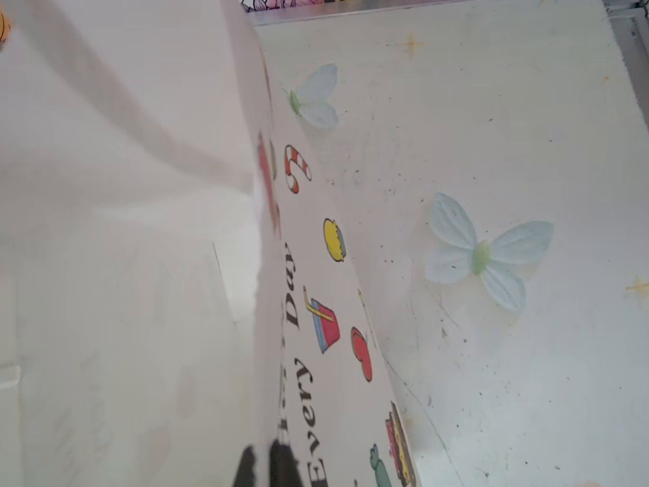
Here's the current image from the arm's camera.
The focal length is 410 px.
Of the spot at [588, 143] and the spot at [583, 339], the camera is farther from the spot at [588, 143].
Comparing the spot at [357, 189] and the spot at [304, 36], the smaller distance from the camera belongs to the spot at [357, 189].
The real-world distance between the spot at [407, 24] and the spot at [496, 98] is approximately 13 centimetres.
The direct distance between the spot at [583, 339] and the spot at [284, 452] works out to 36 centimetres.
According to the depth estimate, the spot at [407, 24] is 48 centimetres from the camera.
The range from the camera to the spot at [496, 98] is 45 centimetres.
